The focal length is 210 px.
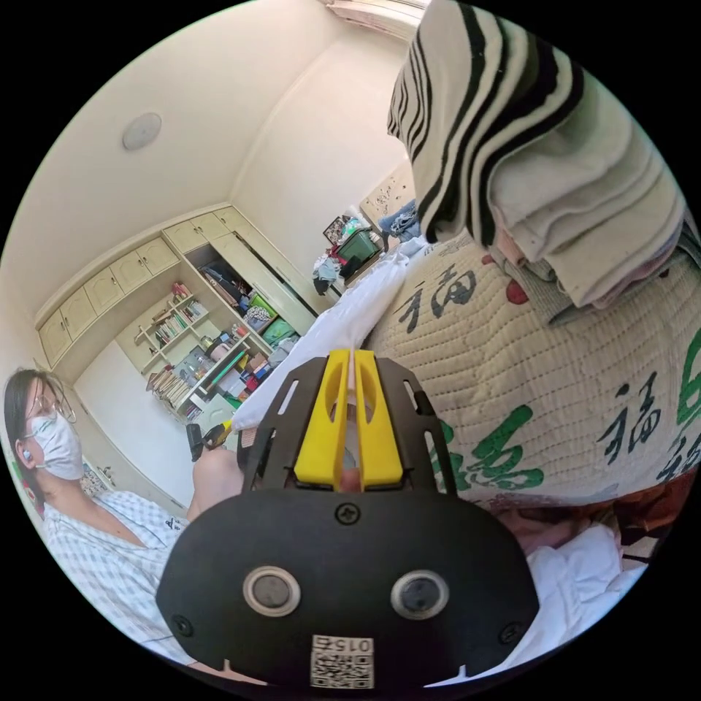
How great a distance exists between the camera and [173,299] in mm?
2702

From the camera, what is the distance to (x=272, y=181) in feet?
8.662

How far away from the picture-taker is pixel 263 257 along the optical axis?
10.826 feet

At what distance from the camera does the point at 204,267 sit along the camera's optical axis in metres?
2.725

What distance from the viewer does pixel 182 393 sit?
6.643ft

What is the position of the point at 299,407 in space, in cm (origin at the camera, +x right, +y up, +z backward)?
(-1.9, -2.2, -8.1)

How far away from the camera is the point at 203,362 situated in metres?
2.386

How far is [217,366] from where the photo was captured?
8.095 feet

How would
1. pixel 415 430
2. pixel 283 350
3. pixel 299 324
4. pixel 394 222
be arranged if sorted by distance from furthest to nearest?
pixel 299 324, pixel 283 350, pixel 394 222, pixel 415 430

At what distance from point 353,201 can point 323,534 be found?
11.154 ft

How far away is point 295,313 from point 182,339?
6.300 feet

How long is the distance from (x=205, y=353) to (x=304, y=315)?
5.700ft

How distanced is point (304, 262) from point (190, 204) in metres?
2.456

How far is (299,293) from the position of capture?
3.531m

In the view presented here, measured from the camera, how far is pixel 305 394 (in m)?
0.087

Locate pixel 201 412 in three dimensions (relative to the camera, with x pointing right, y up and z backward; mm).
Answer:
(-1765, -701, -2101)

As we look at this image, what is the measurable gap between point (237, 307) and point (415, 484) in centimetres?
340.0

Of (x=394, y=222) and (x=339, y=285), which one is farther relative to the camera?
(x=339, y=285)

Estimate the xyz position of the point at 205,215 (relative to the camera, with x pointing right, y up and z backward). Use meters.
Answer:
(-2.580, 2.533, -2.730)

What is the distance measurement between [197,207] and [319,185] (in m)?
2.317

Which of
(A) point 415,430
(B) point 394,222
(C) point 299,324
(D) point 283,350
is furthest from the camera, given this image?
(C) point 299,324

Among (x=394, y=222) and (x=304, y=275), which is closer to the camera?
(x=394, y=222)

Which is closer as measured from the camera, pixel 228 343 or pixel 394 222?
pixel 394 222
